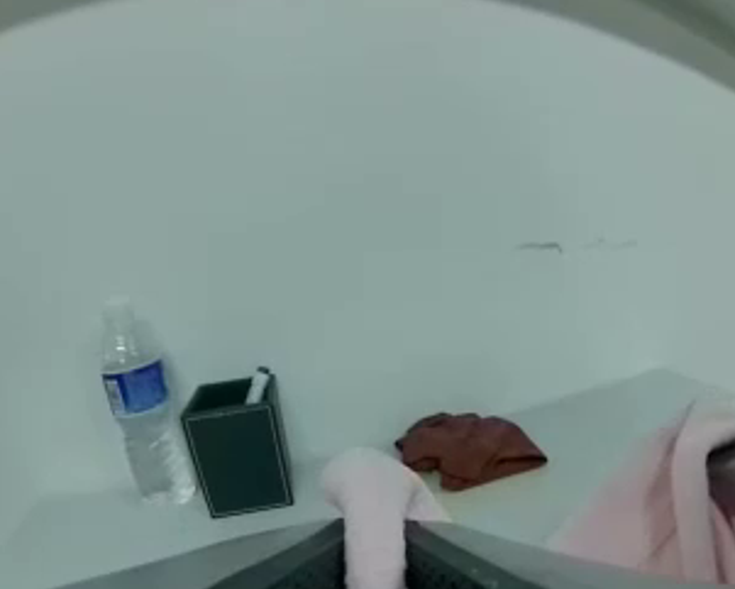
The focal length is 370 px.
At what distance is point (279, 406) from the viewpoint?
14.74 inches

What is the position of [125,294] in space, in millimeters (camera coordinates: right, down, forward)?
(-256, -6, 351)

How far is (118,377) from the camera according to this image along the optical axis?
30.8 cm

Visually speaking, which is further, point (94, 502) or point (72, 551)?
point (94, 502)

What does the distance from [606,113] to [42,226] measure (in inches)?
28.60

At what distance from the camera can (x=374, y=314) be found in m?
0.42

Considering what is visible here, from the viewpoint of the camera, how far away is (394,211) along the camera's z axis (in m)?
0.41

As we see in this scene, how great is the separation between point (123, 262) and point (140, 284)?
0.097 ft

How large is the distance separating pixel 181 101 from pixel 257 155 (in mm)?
100

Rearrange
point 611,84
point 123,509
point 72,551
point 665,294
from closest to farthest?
point 72,551 → point 123,509 → point 611,84 → point 665,294

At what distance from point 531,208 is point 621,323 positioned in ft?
0.82

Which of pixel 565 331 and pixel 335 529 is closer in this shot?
pixel 335 529

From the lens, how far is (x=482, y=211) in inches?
17.14

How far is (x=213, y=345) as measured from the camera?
1.250 feet

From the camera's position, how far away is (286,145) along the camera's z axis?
0.38 meters

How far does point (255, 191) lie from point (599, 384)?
0.56 metres

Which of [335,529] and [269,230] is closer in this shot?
[335,529]

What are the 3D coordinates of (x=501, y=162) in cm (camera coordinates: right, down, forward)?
(16.4, -16.5, 43.4)

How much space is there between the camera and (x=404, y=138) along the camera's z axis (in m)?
0.41

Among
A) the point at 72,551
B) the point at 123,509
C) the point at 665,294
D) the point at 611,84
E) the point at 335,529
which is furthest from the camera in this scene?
the point at 665,294

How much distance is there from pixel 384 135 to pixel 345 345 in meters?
0.24

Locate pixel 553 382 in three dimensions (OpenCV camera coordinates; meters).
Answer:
(0.271, 0.123, 0.490)

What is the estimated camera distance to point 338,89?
38.2 cm
